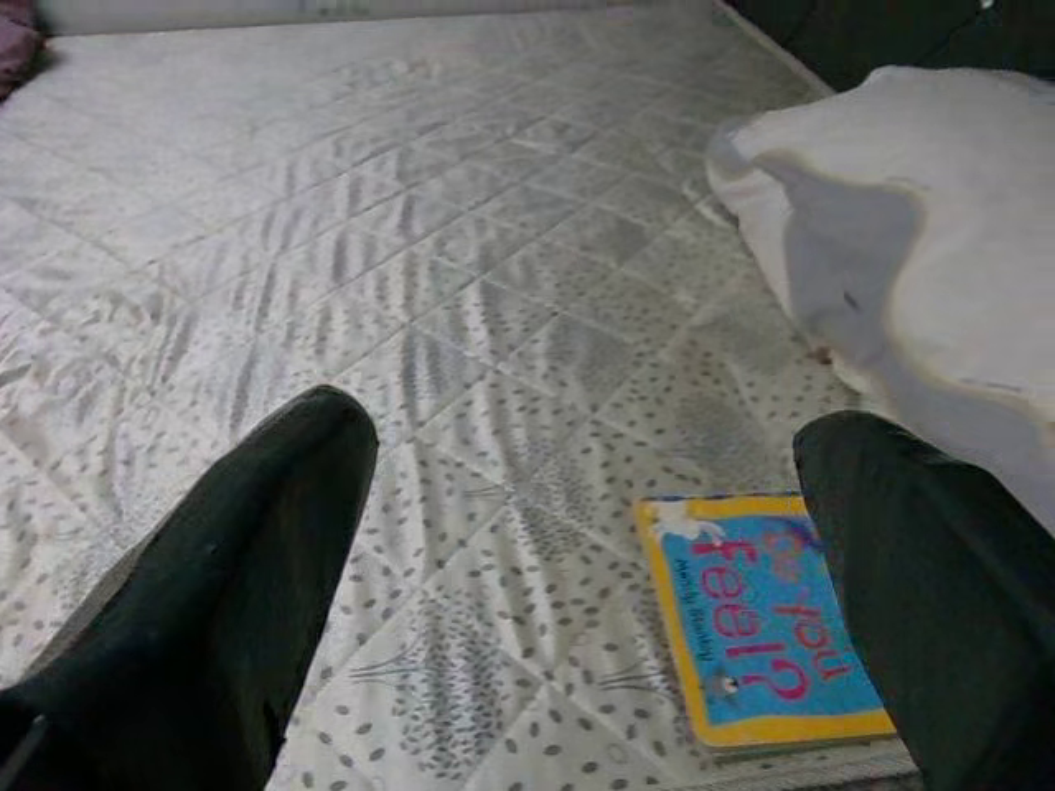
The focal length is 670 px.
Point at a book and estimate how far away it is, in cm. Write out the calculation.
Position in the image: (770, 671)
Endpoints: (730, 498), (798, 746)
Span in the image = √((798 − 730)² + (746 − 498)²) = 257 px
True span ≈ 16.3 cm
Depth = focal length × true span ÷ span in the image = 670 × 16.3 ÷ 257 = 42.5 cm
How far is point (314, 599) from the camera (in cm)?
8.2
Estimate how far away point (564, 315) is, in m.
0.637
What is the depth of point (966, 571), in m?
0.067
